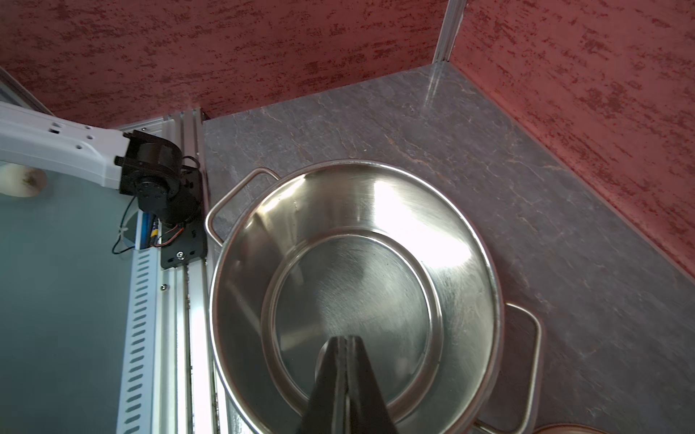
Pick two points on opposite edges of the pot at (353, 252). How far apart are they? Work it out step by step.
Real size ≈ 25.5 cm
Opposite edges: (210, 297), (501, 297)
Size in pixels = 501 - 210 = 291 px
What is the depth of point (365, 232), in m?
0.423
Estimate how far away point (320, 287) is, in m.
0.385
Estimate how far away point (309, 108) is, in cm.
62.1
